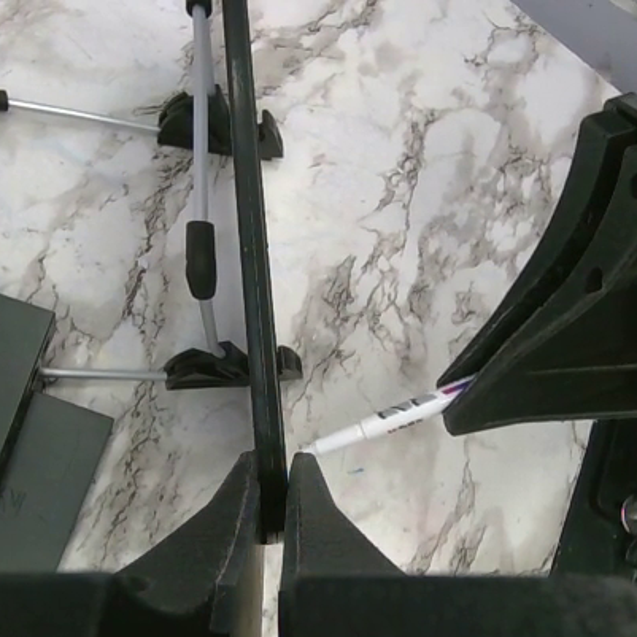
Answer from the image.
the marker z distance from camera (centimeters): 25.1
L/R of the marker w.r.t. gripper: right
